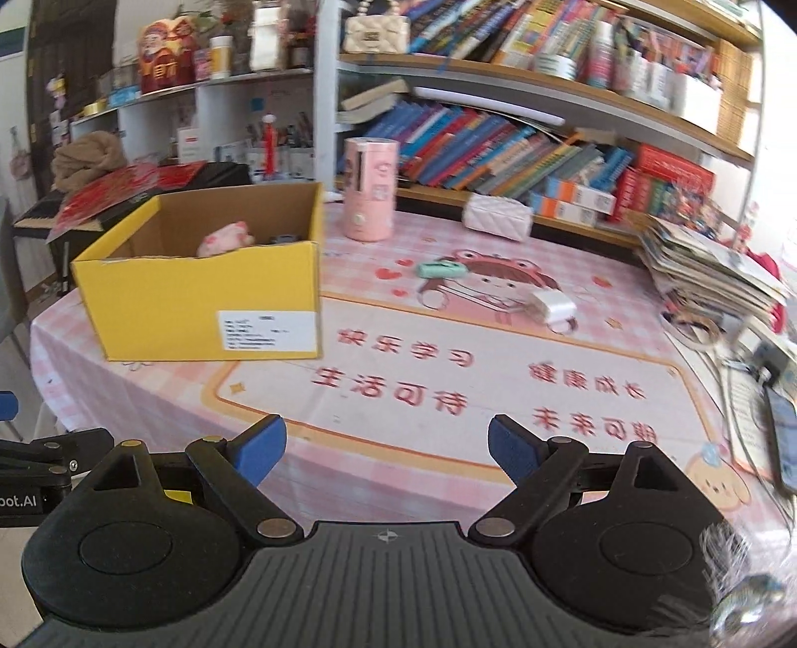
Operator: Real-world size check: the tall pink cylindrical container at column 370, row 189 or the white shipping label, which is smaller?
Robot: the white shipping label
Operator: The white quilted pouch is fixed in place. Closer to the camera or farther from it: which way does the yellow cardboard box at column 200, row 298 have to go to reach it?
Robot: farther
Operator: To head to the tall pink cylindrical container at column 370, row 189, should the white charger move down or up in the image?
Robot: up
